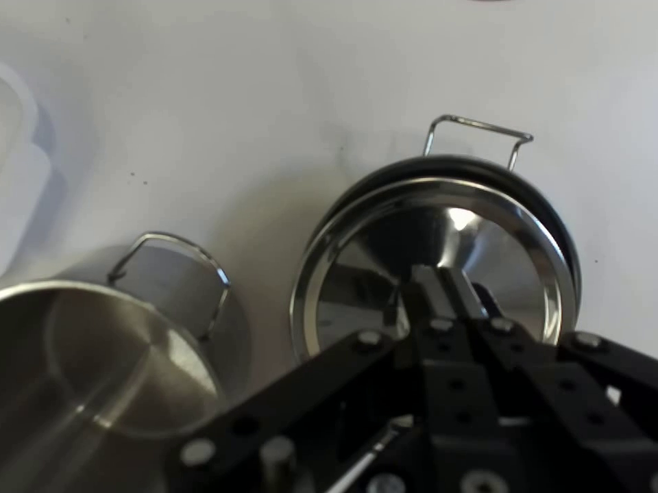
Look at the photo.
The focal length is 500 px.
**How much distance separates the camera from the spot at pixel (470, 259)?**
Approximately 17.8 cm.

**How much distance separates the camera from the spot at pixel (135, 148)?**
Approximately 20.7 cm.

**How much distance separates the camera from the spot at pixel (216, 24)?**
Approximately 19.8 cm.

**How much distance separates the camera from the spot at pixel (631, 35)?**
Approximately 19.4 cm.

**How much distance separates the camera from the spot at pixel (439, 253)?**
Approximately 17.9 cm.

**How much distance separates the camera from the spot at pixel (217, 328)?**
Approximately 19.0 cm.

